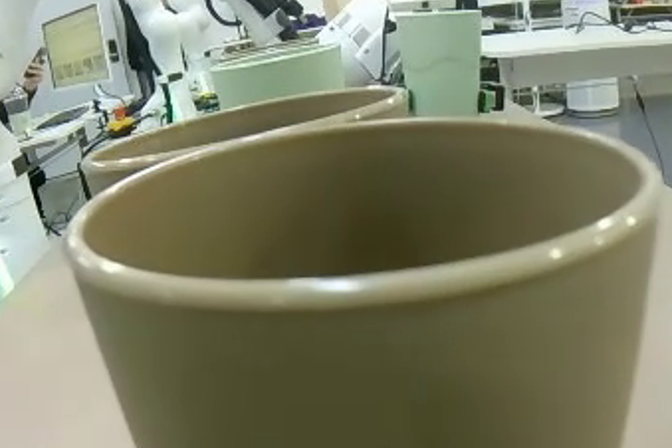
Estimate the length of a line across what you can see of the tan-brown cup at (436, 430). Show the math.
Actual size ≈ 5.9 cm
Endpoints: (131, 430), (621, 430)
Apparent size = 621 - 131 = 490 px
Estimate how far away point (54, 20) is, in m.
3.031
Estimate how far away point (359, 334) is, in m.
0.061
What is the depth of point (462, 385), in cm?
6.5
